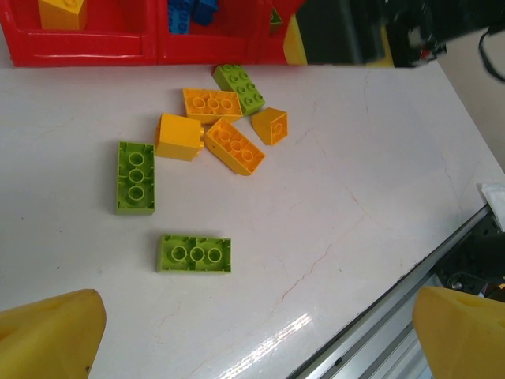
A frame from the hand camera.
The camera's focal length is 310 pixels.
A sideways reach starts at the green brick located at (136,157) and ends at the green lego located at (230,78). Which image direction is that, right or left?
right
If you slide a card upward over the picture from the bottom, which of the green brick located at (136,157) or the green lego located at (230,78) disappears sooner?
the green brick
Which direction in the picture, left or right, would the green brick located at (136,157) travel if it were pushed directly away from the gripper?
left
